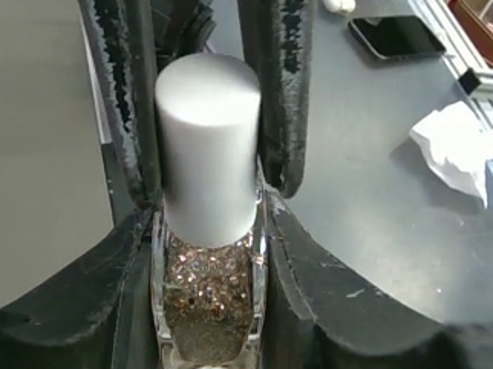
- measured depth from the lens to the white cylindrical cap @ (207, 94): 8.5 cm
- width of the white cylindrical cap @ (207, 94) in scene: 1.3 cm
